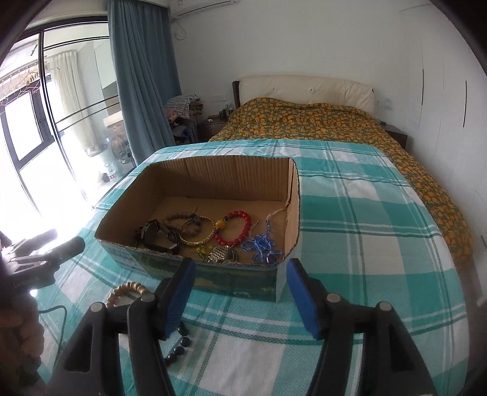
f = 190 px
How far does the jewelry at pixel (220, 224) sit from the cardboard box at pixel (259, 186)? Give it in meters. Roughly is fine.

roughly 0.10 meters

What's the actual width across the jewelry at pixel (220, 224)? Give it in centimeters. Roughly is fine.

roughly 7 centimeters

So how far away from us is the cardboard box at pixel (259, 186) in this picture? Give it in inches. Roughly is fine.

roughly 13 inches

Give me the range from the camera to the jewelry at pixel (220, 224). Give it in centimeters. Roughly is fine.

roughly 30 centimeters

